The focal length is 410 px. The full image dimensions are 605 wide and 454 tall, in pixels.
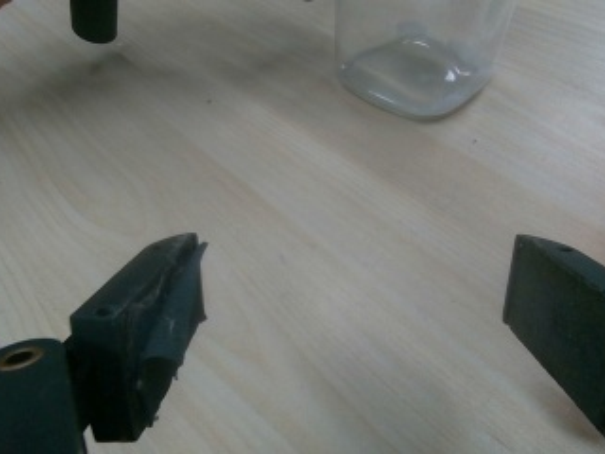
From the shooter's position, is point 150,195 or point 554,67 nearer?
point 150,195

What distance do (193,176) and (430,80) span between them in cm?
13.5

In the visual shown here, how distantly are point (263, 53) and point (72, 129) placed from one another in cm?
11.3

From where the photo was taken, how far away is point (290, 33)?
0.840 feet

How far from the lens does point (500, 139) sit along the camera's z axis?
0.190m

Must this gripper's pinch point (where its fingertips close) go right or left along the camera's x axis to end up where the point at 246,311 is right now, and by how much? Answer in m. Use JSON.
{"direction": "left", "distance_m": 0.032}

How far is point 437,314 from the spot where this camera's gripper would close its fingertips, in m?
0.053

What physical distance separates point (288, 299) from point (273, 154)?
7.6 cm

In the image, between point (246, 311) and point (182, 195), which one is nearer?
point (246, 311)

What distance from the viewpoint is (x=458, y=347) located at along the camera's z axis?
0.136 meters

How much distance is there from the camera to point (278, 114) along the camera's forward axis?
0.693 ft

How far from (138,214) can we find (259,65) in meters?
0.115

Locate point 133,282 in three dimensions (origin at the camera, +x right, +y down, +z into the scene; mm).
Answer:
(-29, 10, 71)

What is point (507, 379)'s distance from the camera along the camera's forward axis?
129 mm

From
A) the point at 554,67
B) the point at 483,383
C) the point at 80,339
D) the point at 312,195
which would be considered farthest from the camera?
the point at 554,67

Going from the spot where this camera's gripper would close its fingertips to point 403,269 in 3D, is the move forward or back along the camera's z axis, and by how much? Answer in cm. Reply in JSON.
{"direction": "forward", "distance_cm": 4.2}

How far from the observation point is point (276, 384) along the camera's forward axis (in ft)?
0.437

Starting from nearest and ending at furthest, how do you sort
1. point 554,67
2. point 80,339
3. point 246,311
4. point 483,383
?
point 80,339 < point 483,383 < point 246,311 < point 554,67

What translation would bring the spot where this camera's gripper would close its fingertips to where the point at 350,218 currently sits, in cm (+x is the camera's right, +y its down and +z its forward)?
(0.8, -1.0, 5.7)

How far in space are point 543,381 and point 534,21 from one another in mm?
222

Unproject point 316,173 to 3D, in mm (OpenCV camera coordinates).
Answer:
(7, -24, 186)

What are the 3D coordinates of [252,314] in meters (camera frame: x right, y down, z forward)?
(-0.018, 0.031, 0.148)

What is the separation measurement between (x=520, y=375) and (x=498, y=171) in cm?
8.9

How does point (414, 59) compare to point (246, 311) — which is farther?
point (414, 59)

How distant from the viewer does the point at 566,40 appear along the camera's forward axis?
0.765 ft

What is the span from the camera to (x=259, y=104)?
216 millimetres

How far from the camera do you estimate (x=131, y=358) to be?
6.3cm
